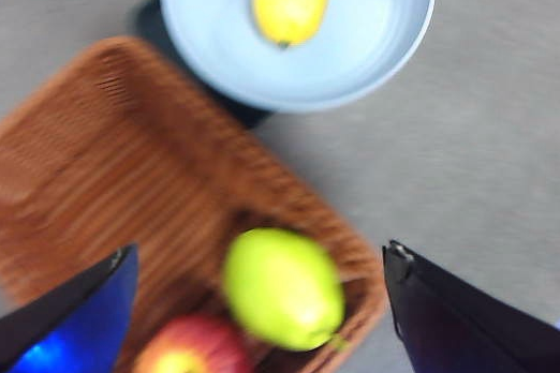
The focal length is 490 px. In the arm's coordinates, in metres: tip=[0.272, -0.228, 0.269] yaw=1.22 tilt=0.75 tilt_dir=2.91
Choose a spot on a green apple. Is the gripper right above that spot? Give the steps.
Green apple: at (281, 283)
Going straight down, the gripper lands at: (295, 312)
Offset right in the picture ~ -0.008 m
Offset up in the picture ~ 0.017 m
Picture right, in the arm's axes = (cos(yaw), sin(yaw)) = (cos(1.22), sin(1.22)) = (0.344, 0.939)
Picture up, in the arm's axes = (-sin(yaw), cos(yaw)) = (-0.939, 0.344)
Move = offset right * picture right + offset up * picture up = -0.008 * (0.344, 0.939) + 0.017 * (-0.939, 0.344) = (-0.019, -0.002) m
Target = tip + move = (0.272, -0.228) + (-0.019, -0.002) = (0.253, -0.230) m
Distance to move = sqrt((-0.019)**2 + (-0.002)**2) = 0.019 m
Lined up (within 0.02 m)? 0.019 < 0.02, so yes
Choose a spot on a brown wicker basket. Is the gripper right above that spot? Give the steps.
Brown wicker basket: at (117, 157)
Going straight down, the gripper lands at: (295, 312)
Offset right in the picture ~ -0.151 m
Offset up in the picture ~ 0.134 m
Picture right, in the arm's axes = (cos(yaw), sin(yaw)) = (cos(1.22), sin(1.22)) = (0.344, 0.939)
Picture up, in the arm's axes = (-sin(yaw), cos(yaw)) = (-0.939, 0.344)
Move = offset right * picture right + offset up * picture up = -0.151 * (0.344, 0.939) + 0.134 * (-0.939, 0.344) = (-0.178, -0.096) m
Target = tip + move = (0.272, -0.228) + (-0.178, -0.096) = (0.094, -0.324) m
Distance to move = sqrt((-0.178)**2 + (-0.096)**2) = 0.202 m
Lined up (within 0.02 m)? 0.202 >= 0.02, so no
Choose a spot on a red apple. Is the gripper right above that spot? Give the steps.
Red apple: at (193, 369)
Going straight down, the gripper lands at: (295, 312)
Offset right in the picture ~ -0.063 m
Offset up in the picture ~ -0.032 m
Picture right, in the arm's axes = (cos(yaw), sin(yaw)) = (cos(1.22), sin(1.22)) = (0.344, 0.939)
Picture up, in the arm's axes = (-sin(yaw), cos(yaw)) = (-0.939, 0.344)
Move = offset right * picture right + offset up * picture up = -0.063 * (0.344, 0.939) + (-0.032) * (-0.939, 0.344) = (0.008, -0.070) m
Target = tip + move = (0.272, -0.228) + (0.008, -0.070) = (0.280, -0.298) m
Distance to move = sqrt(0.008**2 + (-0.070)**2) = 0.070 m
Lined up (within 0.02 m)? 0.070 >= 0.02, so no
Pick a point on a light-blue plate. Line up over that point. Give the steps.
Light-blue plate: at (377, 17)
Going straight down, the gripper lands at: (295, 312)
Offset right in the picture ~ 0.077 m
Offset up in the picture ~ 0.253 m
Picture right, in the arm's axes = (cos(yaw), sin(yaw)) = (cos(1.22), sin(1.22)) = (0.344, 0.939)
Picture up, in the arm's axes = (-sin(yaw), cos(yaw)) = (-0.939, 0.344)
Move = offset right * picture right + offset up * picture up = 0.077 * (0.344, 0.939) + 0.253 * (-0.939, 0.344) = (-0.211, 0.159) m
Target = tip + move = (0.272, -0.228) + (-0.211, 0.159) = (0.061, -0.069) m
Distance to move = sqrt((-0.211)**2 + 0.159**2) = 0.264 m
Already lined up (within 0.02 m)? 0.264 >= 0.02, so no
